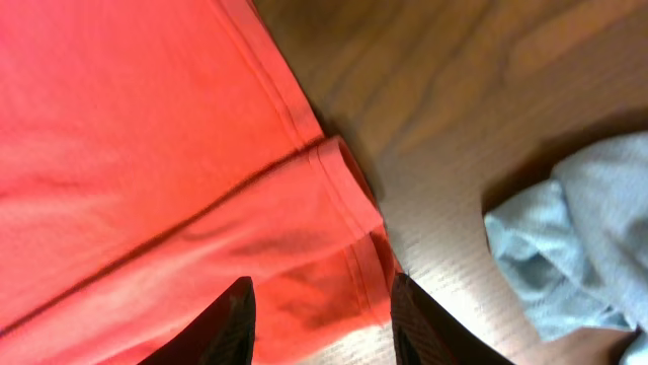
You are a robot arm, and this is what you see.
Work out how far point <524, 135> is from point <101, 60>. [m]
0.238 m

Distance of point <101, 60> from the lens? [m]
0.187 m

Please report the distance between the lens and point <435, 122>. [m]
0.175 m

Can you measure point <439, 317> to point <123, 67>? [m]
0.204 m

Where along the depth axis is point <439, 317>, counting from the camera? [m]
0.070 m

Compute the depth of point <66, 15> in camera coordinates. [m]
0.182 m

